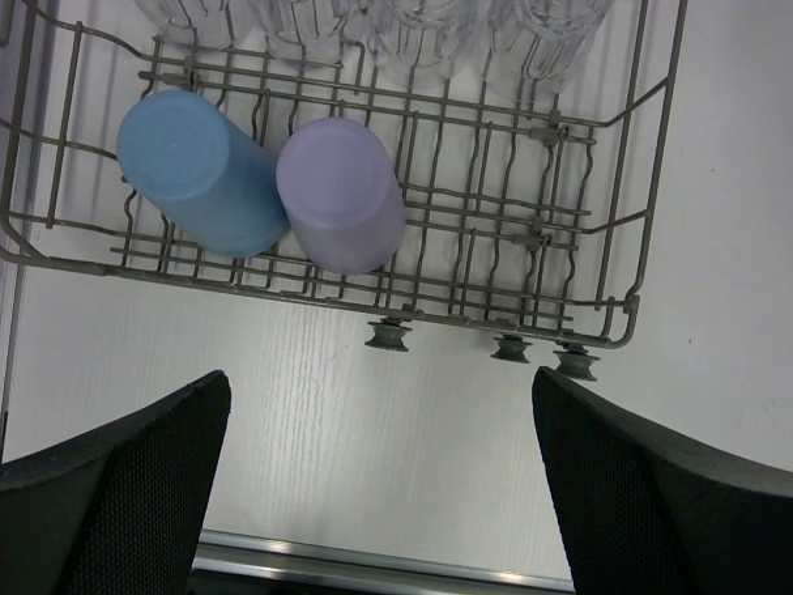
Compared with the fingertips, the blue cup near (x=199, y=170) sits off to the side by 3.7 inches to the left.
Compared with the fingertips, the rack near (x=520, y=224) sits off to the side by 4.4 inches to the right.
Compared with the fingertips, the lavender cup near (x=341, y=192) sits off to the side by 0.8 inches to the left.
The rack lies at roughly 15.9 inches from the camera.
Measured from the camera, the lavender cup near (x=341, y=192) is 10.5 inches away.
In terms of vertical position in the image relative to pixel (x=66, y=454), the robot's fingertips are further up.
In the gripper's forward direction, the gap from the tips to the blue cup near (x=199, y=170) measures 5.8 inches.
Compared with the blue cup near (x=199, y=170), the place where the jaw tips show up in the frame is lower.
